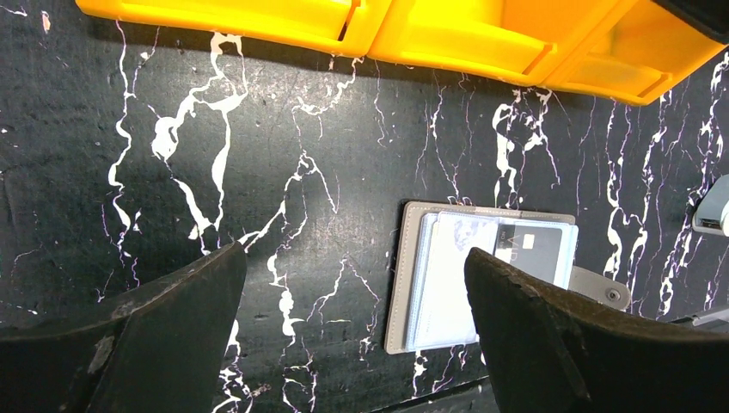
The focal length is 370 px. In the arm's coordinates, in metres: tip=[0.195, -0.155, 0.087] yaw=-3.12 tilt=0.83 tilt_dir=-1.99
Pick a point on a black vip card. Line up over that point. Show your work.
Black vip card: pixel (527, 244)
Where the gripper would land: (299, 224)
Gap right in the picture ≈ 0.169 m
Gap up in the picture ≈ -0.027 m
Picture right, in the arm's axes = (cos(yaw), sin(yaw)) = (cos(-3.12), sin(-3.12)) = (-1.000, -0.022)
Picture up, in the arm's axes = (-sin(yaw), cos(yaw)) = (0.022, -1.000)
Move = gap right × picture right + gap up × picture up = 0.169 × (-1.000, -0.022) + (-0.027) × (0.022, -1.000) = (-0.170, 0.023) m
Target = tip + move = (0.195, -0.155) + (-0.170, 0.023) = (0.025, -0.132) m
Length of the move = √((-0.170)² + 0.023²) = 0.172 m
Already lined up (within 0.02 m)? 0.172 ≥ 0.02, so no
